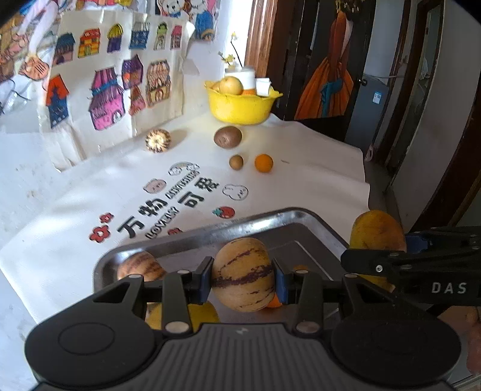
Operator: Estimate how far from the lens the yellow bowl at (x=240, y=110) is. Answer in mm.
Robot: 524 mm
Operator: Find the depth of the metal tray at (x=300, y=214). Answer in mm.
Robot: 322 mm
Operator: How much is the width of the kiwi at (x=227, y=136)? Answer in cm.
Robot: 6.0 cm
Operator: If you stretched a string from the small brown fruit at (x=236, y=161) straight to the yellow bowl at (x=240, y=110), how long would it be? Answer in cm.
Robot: 20.4 cm
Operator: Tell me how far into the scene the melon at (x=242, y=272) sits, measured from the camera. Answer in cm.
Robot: 12.0 cm
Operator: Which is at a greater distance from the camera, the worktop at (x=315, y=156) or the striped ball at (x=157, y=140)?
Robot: the worktop
